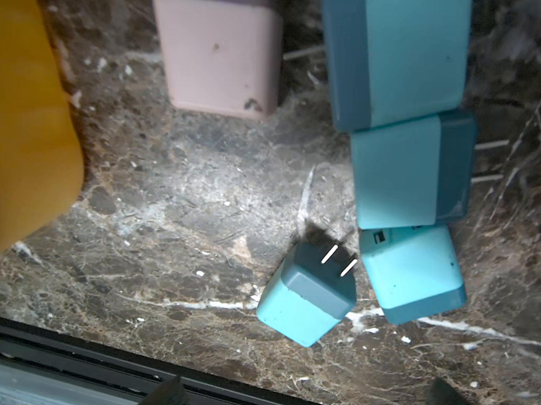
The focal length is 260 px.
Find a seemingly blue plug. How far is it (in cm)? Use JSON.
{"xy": [408, 258], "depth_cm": 12.3}
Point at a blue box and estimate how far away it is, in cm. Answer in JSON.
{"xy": [414, 159], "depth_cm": 10.1}
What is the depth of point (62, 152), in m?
0.13
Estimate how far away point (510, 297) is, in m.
0.16
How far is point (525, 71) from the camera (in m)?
0.11
